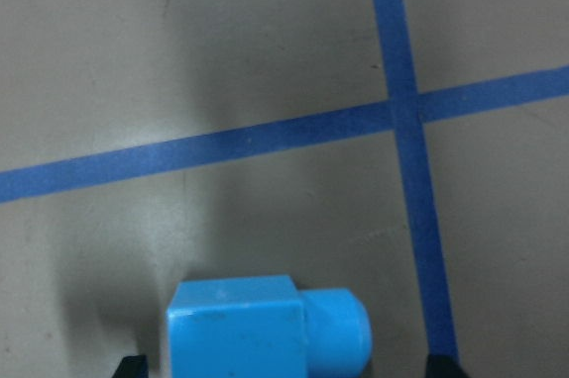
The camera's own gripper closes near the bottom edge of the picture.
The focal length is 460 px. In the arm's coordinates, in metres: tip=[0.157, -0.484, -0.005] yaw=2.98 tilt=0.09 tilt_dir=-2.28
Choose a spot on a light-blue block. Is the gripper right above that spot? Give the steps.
Light-blue block: pixel (252, 355)
Going straight down, the gripper lands at: (290, 363)
Gap right in the picture ≈ -0.014 m
Gap up in the picture ≈ 0.016 m
Picture right, in the arm's axes = (cos(yaw), sin(yaw)) = (cos(2.98), sin(2.98)) = (-0.987, 0.161)
Picture up, in the arm's axes = (-sin(yaw), cos(yaw)) = (-0.161, -0.987)
Move = gap right · picture right + gap up · picture up = -0.014 · (-0.987, 0.161) + 0.016 · (-0.161, -0.987) = (0.011, -0.018) m
Target = tip + move = (0.157, -0.484) + (0.011, -0.018) = (0.168, -0.502) m
Distance to move = √(0.011² + (-0.018)²) = 0.021 m
Lined up (within 0.02 m)? 0.021 ≥ 0.02, so no
